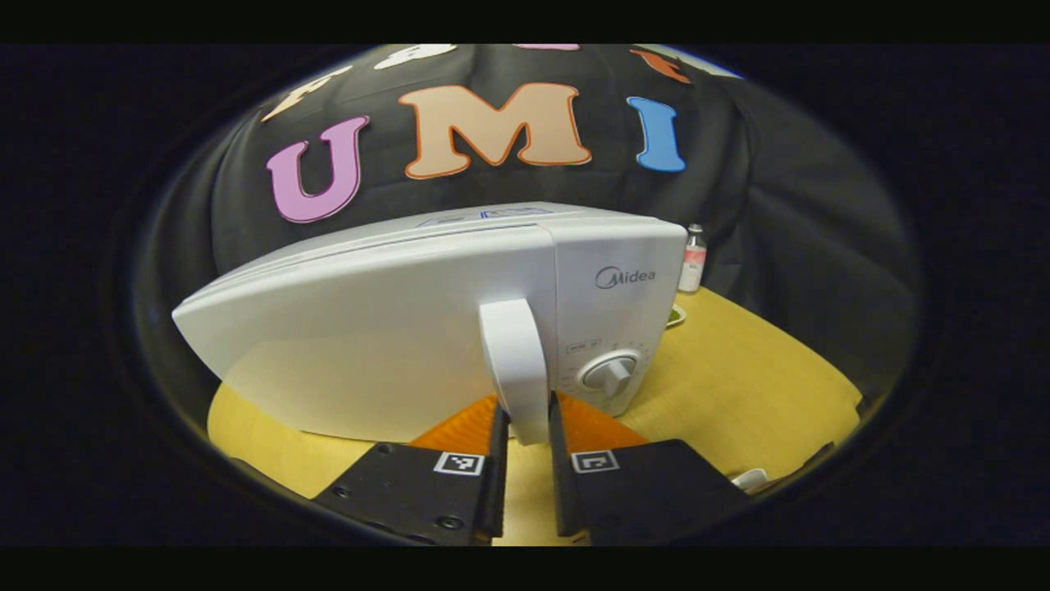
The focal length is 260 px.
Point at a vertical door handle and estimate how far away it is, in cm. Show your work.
Location: (514, 362)
Opposite edges: (493, 378), (545, 364)
Apparent span = sqrt((545 - 493)**2 + (378 - 364)**2) = 54 px
Real span ~ 2.1 cm
Distance from the camera = focal length * real span / apparent span = 260 * 2.1 / 54 = 10.1 cm
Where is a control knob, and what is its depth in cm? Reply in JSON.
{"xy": [608, 376], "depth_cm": 15.0}
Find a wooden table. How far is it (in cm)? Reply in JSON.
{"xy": [737, 370], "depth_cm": 25.6}
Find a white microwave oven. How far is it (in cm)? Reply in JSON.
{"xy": [394, 327], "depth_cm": 11.0}
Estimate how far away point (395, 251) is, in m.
0.10
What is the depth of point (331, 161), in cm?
33.3
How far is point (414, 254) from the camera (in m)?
0.10
